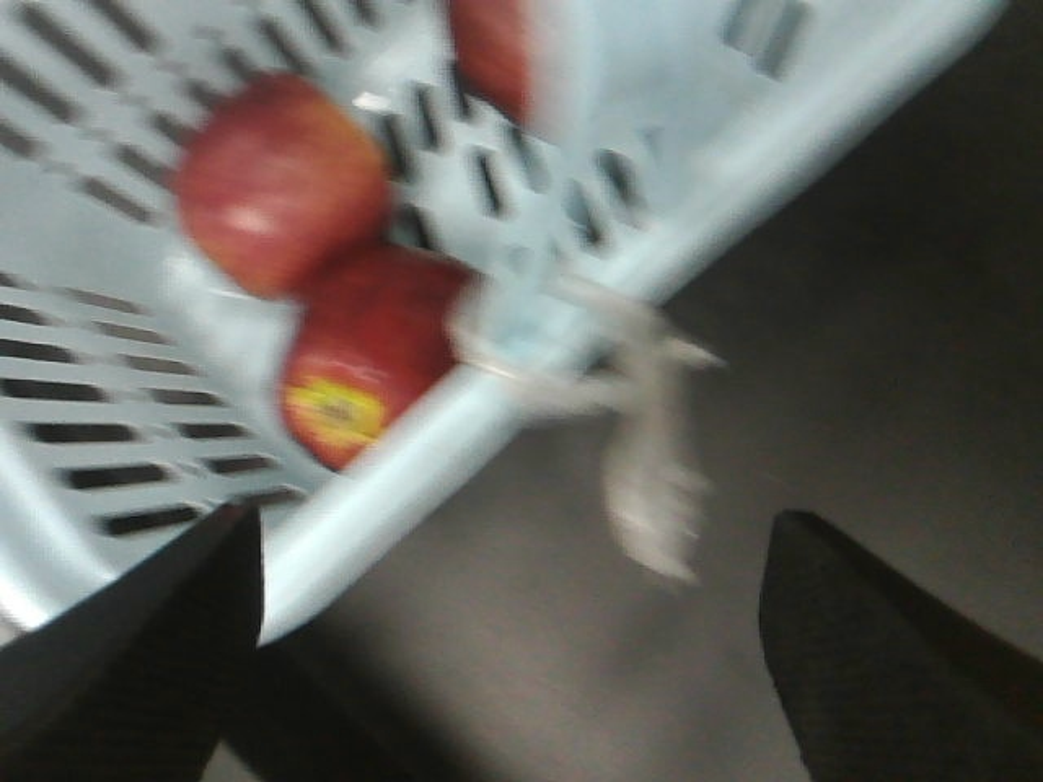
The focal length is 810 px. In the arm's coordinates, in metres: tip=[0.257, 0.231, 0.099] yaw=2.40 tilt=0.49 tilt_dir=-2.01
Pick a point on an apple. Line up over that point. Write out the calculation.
Apple: pixel (369, 352)
Spot straight below the gripper: (595, 494)
Error right in the picture ≈ -0.069 m
Error up in the picture ≈ 0.047 m
Picture right, in the arm's axes = (cos(yaw), sin(yaw)) = (cos(2.40), sin(2.40)) = (-0.737, 0.675)
Picture up, in the arm's axes = (-sin(yaw), cos(yaw)) = (-0.675, -0.737)
Move = error right × picture right + error up × picture up = -0.069 × (-0.737, 0.675) + 0.047 × (-0.675, -0.737) = (0.019, -0.081) m
Target = tip + move = (0.257, 0.231) + (0.019, -0.081) = (0.276, 0.150) m
Length of the move = √(0.019² + (-0.081)²) = 0.083 m
Lined up already (within 0.02 m)? 0.083 ≥ 0.02, so no
